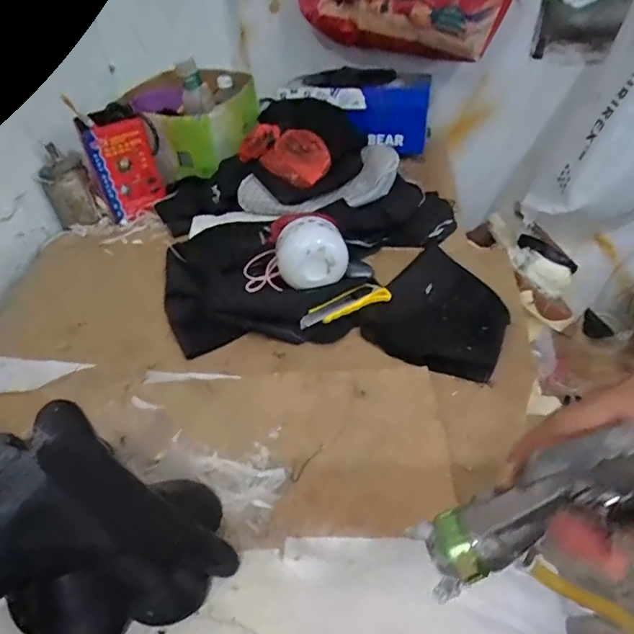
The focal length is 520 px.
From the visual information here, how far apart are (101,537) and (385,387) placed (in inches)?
14.87

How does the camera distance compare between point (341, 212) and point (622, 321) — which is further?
point (622, 321)

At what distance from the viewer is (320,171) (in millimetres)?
955

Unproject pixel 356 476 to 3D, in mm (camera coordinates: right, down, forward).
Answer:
(47, 192, 626)

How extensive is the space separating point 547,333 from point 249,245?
39.54 inches

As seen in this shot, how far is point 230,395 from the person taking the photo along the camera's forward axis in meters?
0.718

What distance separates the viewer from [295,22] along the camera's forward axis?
3.842 feet

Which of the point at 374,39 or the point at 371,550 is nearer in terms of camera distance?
the point at 371,550

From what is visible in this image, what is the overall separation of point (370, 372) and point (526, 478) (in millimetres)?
520

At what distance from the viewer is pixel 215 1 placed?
108.4 centimetres

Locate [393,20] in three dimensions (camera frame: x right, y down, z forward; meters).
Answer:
(0.153, -0.592, 1.038)

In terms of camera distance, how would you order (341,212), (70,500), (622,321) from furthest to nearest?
(622,321)
(341,212)
(70,500)

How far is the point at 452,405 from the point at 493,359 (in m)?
0.097

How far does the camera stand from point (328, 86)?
1.085 meters

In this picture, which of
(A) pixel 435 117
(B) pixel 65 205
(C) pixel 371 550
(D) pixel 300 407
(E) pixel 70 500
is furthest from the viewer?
(A) pixel 435 117

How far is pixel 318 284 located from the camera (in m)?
0.788

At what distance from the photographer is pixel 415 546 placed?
1.838 feet

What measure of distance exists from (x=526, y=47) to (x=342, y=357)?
32.91 inches

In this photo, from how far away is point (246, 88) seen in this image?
1.069m

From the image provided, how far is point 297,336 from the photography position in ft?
2.575

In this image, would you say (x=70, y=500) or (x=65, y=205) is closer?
(x=70, y=500)

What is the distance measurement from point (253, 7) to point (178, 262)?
0.693 metres

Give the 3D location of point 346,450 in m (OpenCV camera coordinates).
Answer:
(0.036, 0.166, 0.645)
